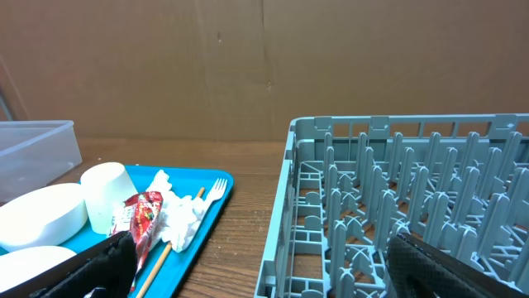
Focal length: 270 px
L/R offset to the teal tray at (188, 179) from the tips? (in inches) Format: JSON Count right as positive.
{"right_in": -5.6}
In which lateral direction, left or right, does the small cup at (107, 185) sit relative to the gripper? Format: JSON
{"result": "left"}
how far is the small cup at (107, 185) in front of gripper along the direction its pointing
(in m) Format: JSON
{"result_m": 0.238}
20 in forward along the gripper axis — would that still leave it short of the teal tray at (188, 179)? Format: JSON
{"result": false}
